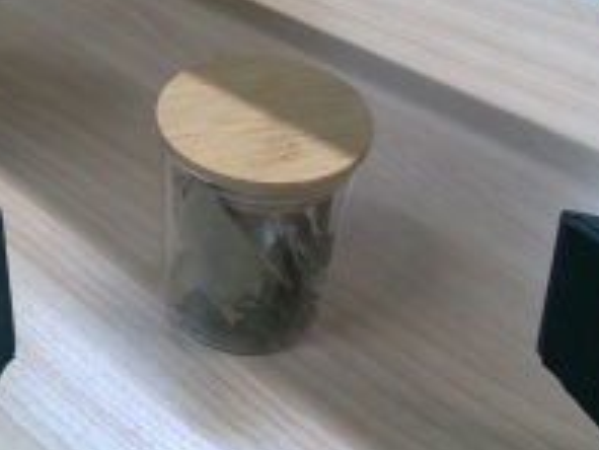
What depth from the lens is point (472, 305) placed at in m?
0.275

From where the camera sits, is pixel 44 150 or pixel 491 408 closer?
pixel 491 408

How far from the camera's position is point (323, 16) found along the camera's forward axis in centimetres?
43.5

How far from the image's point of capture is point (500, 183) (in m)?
0.333

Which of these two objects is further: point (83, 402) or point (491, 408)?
point (491, 408)

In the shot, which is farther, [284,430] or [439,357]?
[439,357]

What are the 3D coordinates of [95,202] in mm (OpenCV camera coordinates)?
(-91, -10, 287)

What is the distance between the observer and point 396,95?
377 mm

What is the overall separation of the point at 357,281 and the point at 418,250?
0.112 ft

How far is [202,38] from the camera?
0.399m

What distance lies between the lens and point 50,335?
0.235 metres

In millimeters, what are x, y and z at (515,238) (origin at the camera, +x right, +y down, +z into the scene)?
(94, 6, 306)

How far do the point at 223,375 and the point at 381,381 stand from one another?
0.056m

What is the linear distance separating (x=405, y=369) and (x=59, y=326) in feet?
0.421

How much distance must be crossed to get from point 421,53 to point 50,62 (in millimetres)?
222

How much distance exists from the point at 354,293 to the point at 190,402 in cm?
8.2

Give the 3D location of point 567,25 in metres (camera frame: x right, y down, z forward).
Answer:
(0.177, -0.134, 0.462)

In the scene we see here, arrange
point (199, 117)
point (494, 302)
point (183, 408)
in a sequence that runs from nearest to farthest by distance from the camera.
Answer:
point (199, 117) < point (183, 408) < point (494, 302)

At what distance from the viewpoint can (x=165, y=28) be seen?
1.320 feet

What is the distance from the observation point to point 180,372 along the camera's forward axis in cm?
23.2

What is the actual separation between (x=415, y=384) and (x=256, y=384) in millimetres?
57

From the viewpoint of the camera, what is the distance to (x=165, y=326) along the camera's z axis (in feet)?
0.805

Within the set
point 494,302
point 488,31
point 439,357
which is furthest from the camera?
point 488,31
